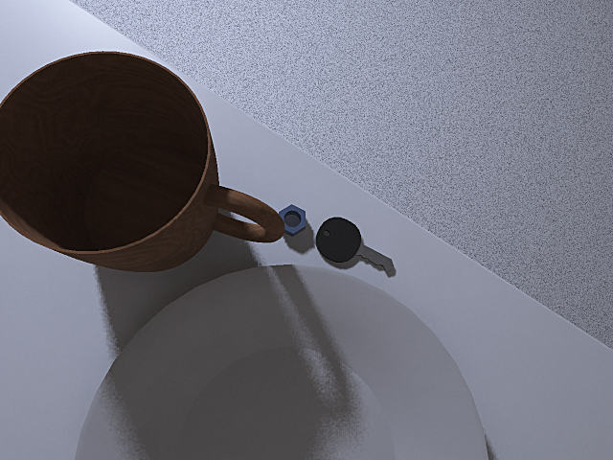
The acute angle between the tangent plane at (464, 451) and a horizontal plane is 25°.
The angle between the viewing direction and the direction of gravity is 15°.
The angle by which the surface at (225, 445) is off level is 0°.
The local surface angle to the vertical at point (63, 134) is 4°.
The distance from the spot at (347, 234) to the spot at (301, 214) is 3 centimetres.
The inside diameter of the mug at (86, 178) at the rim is 9 centimetres.
